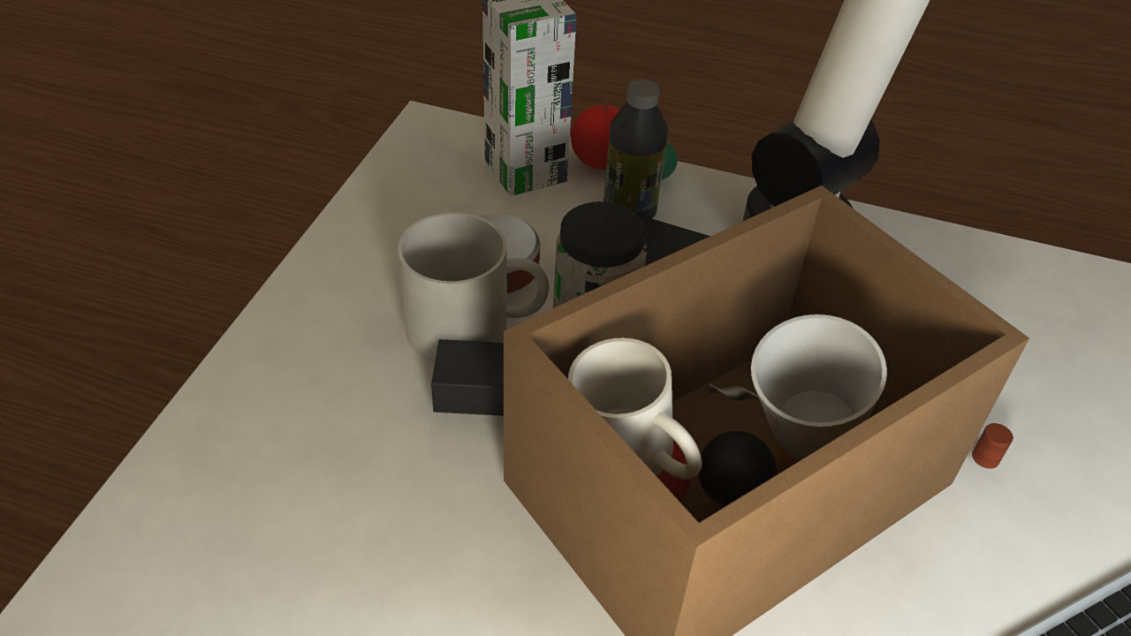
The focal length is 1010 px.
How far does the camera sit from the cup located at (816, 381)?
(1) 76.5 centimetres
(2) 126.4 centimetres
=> 1
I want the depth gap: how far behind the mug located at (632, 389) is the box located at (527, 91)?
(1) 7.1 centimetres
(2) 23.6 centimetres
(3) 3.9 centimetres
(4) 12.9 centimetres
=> 2
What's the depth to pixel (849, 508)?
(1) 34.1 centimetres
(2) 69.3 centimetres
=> 2
